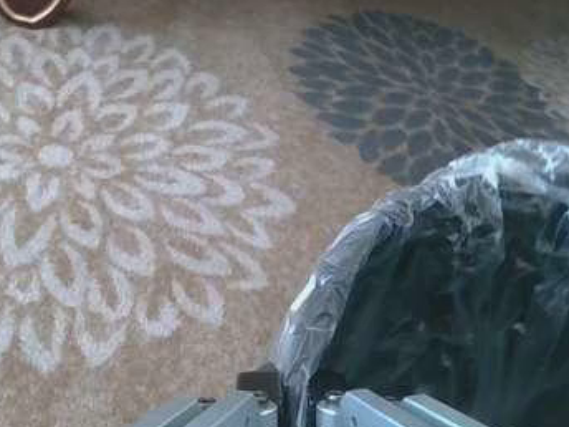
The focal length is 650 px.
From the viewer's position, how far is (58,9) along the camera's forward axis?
0.710m

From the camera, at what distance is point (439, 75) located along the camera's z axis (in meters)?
0.887

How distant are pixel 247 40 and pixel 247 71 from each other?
6.6 centimetres

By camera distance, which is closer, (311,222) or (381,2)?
(311,222)

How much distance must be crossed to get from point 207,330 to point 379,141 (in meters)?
0.334

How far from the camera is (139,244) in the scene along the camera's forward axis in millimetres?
567

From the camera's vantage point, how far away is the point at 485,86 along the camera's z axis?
0.899 metres

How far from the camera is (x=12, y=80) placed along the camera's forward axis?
0.657m

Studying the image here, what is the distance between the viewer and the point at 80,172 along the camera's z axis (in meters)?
0.602

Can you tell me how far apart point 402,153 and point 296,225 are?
0.190 meters

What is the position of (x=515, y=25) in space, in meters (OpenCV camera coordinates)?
(0.360, -0.293, 1.045)

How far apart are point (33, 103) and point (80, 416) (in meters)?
0.335

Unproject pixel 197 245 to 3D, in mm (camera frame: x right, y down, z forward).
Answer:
(-78, 29, 584)

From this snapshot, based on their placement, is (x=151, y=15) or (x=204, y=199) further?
(x=151, y=15)

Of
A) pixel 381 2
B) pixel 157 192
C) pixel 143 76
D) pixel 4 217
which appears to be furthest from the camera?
pixel 381 2

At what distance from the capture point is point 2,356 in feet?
1.525

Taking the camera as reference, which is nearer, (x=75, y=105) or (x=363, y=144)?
(x=75, y=105)

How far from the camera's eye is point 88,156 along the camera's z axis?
0.617 meters

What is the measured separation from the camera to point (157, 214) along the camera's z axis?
594 millimetres

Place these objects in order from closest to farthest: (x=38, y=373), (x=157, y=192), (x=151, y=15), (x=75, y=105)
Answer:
(x=38, y=373)
(x=157, y=192)
(x=75, y=105)
(x=151, y=15)

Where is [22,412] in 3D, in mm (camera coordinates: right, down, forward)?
(-182, 139, 442)

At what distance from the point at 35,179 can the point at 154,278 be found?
14.7cm

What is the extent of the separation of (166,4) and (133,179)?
0.311 meters
